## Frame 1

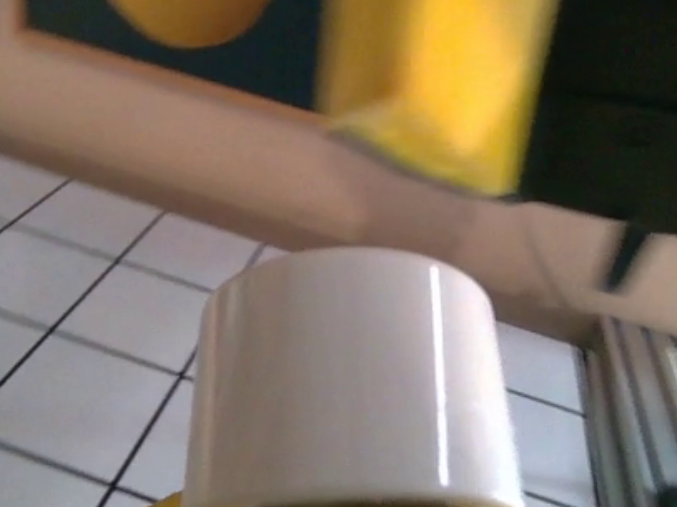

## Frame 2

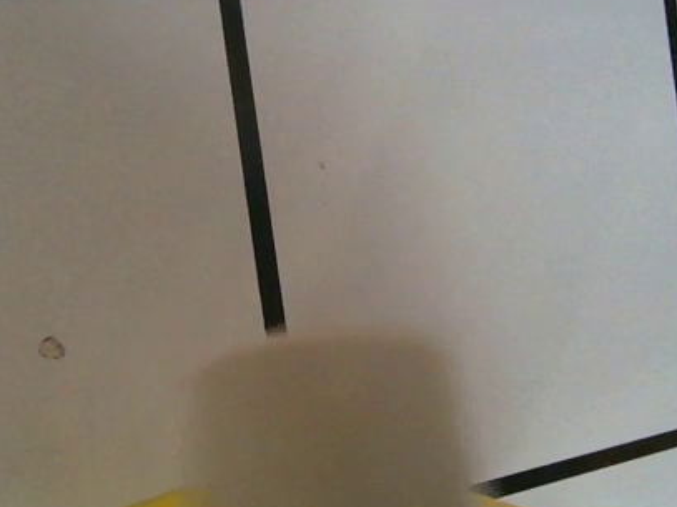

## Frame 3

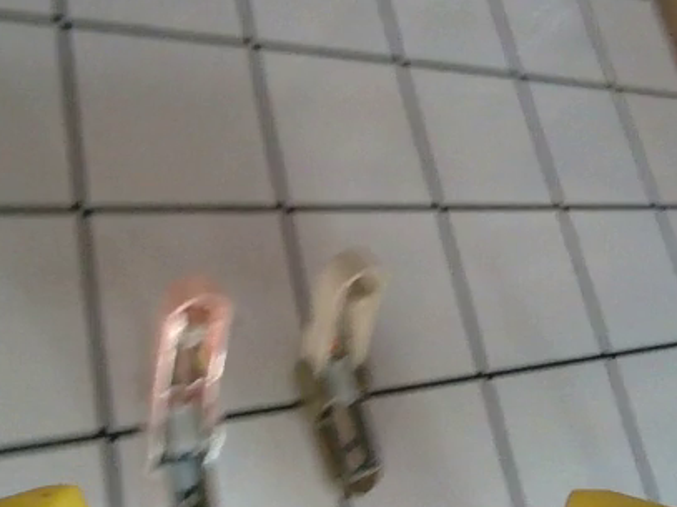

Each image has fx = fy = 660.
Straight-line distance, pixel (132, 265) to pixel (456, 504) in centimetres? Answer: 19.5 centimetres
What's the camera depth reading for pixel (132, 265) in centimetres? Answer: 29.2 centimetres
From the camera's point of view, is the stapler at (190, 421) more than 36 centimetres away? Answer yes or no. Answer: No
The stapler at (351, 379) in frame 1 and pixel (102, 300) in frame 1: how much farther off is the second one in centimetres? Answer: 43.6 centimetres
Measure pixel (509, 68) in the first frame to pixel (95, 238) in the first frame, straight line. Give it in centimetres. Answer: 51.0 centimetres
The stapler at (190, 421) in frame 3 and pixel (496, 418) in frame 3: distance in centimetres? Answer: 17.5 centimetres
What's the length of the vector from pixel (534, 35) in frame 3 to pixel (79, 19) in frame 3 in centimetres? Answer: 32.2 centimetres
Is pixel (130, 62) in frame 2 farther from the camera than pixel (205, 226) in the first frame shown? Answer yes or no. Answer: No
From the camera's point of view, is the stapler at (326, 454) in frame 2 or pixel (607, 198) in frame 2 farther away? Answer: Pixel (607, 198) in frame 2
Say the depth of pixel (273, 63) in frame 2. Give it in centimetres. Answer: 11.9 centimetres
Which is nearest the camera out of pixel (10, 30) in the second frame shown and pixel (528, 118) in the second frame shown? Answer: Pixel (10, 30) in the second frame shown
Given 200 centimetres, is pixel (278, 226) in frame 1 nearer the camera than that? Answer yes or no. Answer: Yes
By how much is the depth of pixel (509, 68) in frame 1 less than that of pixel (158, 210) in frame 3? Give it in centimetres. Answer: 19.6 centimetres
